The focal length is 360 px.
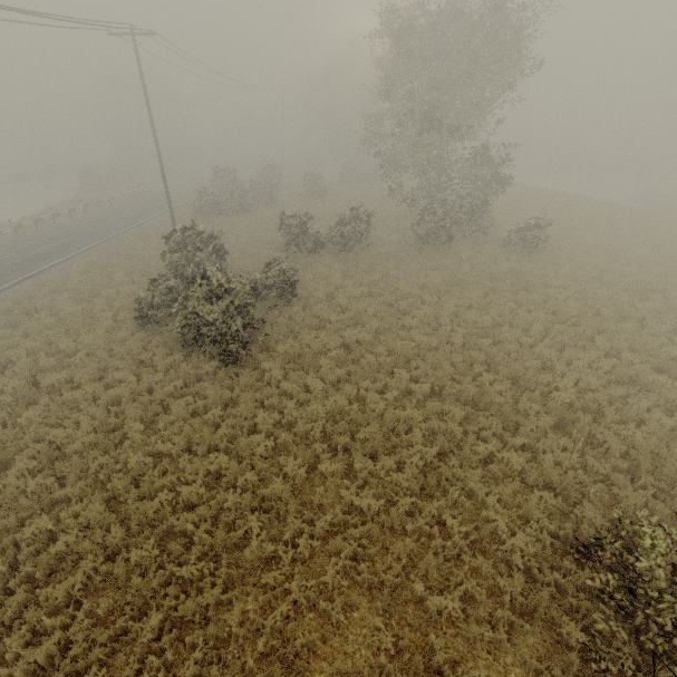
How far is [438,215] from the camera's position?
23029 mm

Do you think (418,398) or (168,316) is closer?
(418,398)

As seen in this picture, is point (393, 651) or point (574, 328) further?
point (574, 328)

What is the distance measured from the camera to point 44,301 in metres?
17.0

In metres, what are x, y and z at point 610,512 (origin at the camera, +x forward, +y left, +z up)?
(7.59, -5.82, -3.73)

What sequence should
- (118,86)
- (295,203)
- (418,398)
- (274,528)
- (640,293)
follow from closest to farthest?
1. (274,528)
2. (418,398)
3. (640,293)
4. (295,203)
5. (118,86)

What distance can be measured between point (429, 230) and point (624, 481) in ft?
60.1

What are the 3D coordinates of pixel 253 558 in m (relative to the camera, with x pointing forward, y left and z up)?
(6.91, 1.65, -4.29)

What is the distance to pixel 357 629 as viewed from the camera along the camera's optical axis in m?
6.26

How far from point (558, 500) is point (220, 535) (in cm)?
746

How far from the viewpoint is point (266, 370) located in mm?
12436

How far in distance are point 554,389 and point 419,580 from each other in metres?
7.93

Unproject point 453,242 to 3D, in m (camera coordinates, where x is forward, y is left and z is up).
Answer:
(24.20, -7.76, 6.45)

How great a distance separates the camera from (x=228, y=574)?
6.91 m

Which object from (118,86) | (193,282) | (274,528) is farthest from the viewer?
(118,86)

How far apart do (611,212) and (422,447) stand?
33.9 metres

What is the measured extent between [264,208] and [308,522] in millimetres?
32330

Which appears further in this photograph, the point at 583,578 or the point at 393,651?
the point at 583,578

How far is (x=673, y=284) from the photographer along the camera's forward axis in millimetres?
18047

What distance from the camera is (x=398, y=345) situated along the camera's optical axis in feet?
43.8

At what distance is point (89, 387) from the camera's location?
39.3 ft
